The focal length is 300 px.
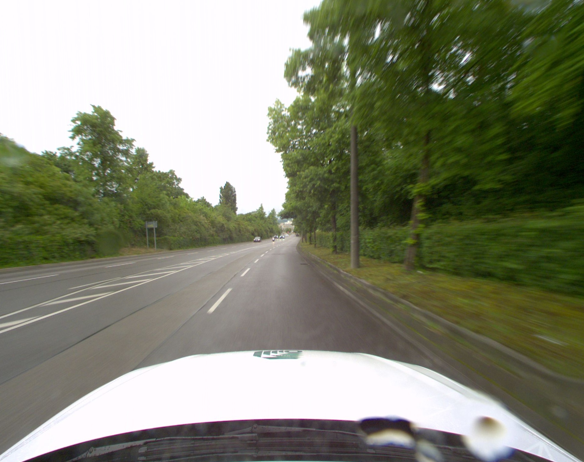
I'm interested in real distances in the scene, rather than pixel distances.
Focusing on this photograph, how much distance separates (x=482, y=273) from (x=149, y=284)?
9.07 m

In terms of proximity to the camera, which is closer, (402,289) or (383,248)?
(402,289)

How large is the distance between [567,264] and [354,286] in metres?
4.48

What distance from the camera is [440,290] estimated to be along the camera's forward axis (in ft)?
19.1

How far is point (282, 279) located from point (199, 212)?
43157 mm

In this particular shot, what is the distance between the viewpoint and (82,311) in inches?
236

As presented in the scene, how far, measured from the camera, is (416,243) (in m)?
8.44

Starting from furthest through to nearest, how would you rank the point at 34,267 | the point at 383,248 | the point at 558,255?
1. the point at 34,267
2. the point at 383,248
3. the point at 558,255

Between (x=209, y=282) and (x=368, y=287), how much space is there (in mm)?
5641

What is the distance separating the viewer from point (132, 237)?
27967 mm

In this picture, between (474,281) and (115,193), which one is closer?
(474,281)

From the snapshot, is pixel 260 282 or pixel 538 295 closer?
pixel 538 295

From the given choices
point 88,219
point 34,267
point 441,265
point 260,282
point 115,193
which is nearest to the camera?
point 441,265

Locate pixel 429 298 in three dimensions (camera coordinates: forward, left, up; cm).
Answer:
(549, -243, -119)

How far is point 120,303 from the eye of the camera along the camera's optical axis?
22.3 ft

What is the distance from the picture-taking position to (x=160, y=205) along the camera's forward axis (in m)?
33.4

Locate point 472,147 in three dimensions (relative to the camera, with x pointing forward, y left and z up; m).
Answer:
(7.76, -4.42, 2.03)

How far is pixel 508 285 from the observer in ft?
17.5

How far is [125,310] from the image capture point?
6.04 metres

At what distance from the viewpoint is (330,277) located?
1029 cm

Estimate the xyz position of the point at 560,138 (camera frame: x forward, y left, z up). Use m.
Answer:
(8.97, -7.49, 2.54)

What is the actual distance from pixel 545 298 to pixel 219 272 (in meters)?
11.0

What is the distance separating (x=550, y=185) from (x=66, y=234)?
76.9 ft
